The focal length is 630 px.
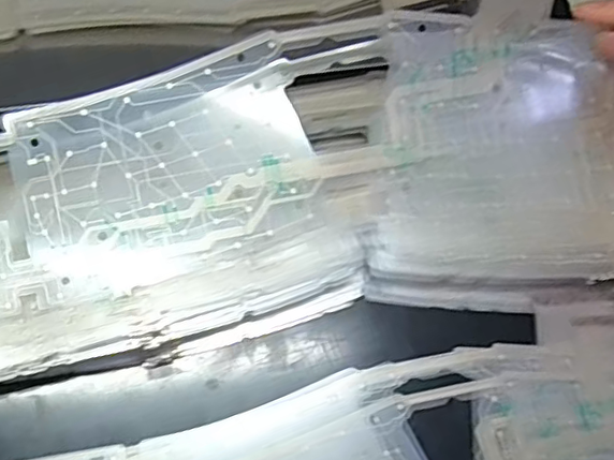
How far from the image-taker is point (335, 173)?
0.339 metres

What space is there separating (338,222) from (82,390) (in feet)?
0.547

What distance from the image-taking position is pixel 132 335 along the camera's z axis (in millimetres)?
309

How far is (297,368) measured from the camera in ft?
1.137

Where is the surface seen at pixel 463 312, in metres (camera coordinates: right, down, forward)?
(0.084, 0.047, 0.365)

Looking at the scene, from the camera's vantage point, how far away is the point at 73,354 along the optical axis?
1.011ft

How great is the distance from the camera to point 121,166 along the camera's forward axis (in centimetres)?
31.5

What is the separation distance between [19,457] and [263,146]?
0.211m

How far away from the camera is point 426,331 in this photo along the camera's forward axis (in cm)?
36.1

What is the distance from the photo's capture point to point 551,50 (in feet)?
1.136

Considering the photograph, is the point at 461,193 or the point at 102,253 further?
the point at 461,193

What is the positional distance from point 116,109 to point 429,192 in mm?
171

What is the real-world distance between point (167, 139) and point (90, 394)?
144 mm

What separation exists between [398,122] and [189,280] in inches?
5.39

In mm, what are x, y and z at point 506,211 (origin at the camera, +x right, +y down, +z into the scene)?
(102, -8, 354)

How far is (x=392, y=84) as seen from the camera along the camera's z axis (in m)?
0.345

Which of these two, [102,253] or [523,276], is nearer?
[102,253]

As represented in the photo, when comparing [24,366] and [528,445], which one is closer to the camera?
[24,366]

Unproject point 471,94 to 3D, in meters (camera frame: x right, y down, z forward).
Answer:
(0.083, -0.069, 0.351)

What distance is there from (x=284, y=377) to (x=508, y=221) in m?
0.144

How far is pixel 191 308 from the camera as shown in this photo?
1.050 feet
